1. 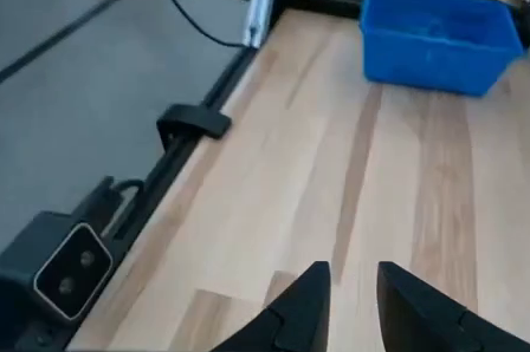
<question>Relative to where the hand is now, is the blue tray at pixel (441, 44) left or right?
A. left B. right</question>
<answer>B.</answer>
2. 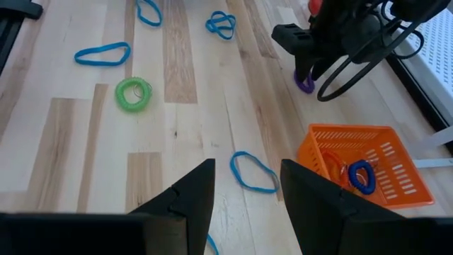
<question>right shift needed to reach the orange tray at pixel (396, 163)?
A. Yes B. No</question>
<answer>A.</answer>
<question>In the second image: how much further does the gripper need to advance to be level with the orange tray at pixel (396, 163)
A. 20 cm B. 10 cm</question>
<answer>A.</answer>
